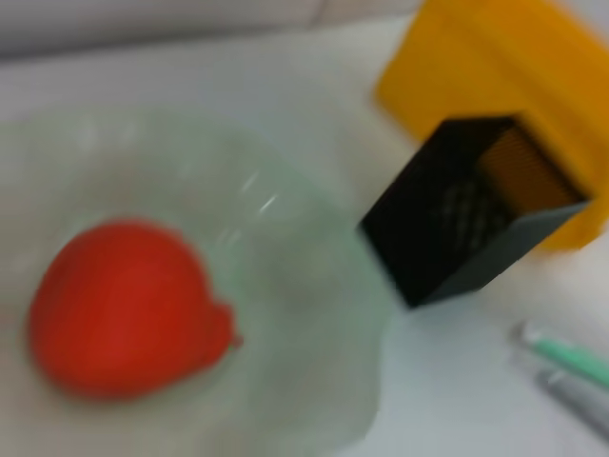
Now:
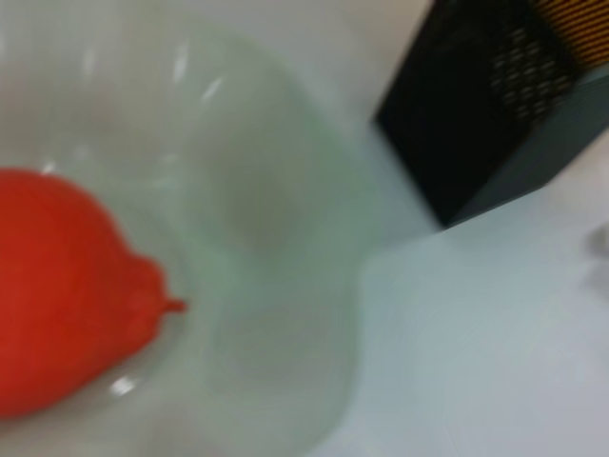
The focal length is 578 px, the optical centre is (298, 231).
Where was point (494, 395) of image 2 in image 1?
[438, 434]
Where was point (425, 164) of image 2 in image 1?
[399, 259]
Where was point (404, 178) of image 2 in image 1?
[380, 269]
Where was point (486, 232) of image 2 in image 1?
[434, 316]
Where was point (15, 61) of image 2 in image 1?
[121, 139]
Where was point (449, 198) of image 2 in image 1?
[415, 286]
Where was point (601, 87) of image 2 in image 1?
[528, 223]
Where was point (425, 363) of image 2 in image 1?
[392, 404]
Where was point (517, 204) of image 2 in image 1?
[455, 299]
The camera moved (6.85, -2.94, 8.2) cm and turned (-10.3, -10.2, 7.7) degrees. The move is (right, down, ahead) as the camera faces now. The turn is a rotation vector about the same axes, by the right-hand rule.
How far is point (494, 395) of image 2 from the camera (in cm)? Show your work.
Match in image 1: (438, 434)
Lens distortion: small
With the camera's turn undone = (438, 434) rotated by (10.3, 10.2, -7.7) degrees = (564, 305)
Parallax in y = 305 - 395 = -90 px
Pixels from centre = 305 - 231 = 74 px
Depth = (focal length * move down - pixels from centre * move ahead) / parallax = (578 * (-2.94) - 74 * 8.2) / (-90) = (-1699.32 - 606.8) / (-90) = -2306.12 / (-90) = 25.6 cm
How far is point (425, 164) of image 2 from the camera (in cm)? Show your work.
Match in image 1: (399, 259)
Lens distortion: small
With the camera's turn undone = (399, 259) rotated by (10.3, 10.2, -7.7) degrees = (507, 132)
Parallax in x = 507 - 425 = 82 px
Pixels from centre = 507 - 298 = 209 px
Depth = (focal length * move right - pixels from centre * move ahead) / parallax = (578 * 6.85 - 209 * 8.2) / 82 = (3959.3 - 1713.8) / 82 = 2245.5 / 82 = 27.4 cm
